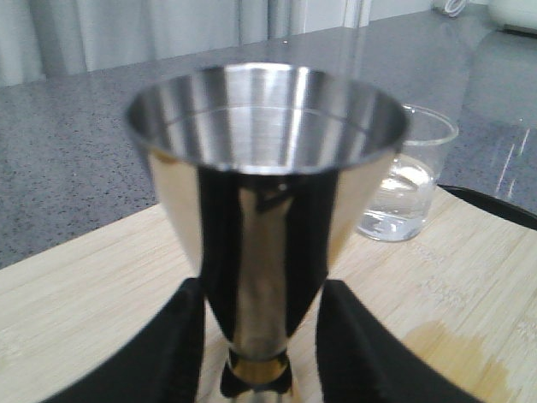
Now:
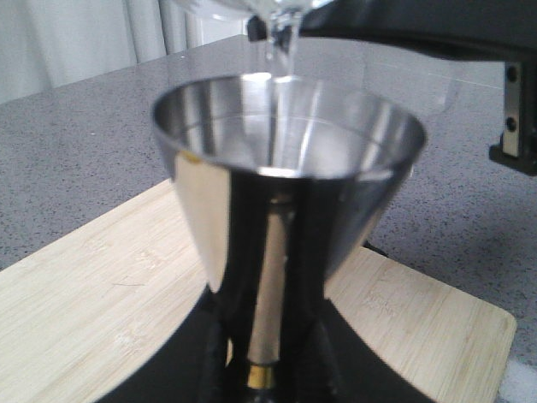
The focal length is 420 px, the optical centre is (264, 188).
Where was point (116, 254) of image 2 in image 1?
hidden
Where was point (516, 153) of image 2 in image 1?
moved
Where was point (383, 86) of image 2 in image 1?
[518, 81]
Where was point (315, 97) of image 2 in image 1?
moved
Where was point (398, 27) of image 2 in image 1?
moved
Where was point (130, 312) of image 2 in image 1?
hidden
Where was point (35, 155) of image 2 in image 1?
hidden
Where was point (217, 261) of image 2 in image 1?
moved
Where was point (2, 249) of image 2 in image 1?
[120, 200]
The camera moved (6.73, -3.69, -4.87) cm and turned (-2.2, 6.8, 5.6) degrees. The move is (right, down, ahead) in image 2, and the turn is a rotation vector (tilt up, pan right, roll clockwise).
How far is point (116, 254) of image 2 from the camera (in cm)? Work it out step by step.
In image 1: hidden, so can't triangulate
Depth by eye: about 28.9 cm
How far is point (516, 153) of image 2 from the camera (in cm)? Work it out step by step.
In image 1: it moved, so can't triangulate
Depth by eye: about 14.1 cm
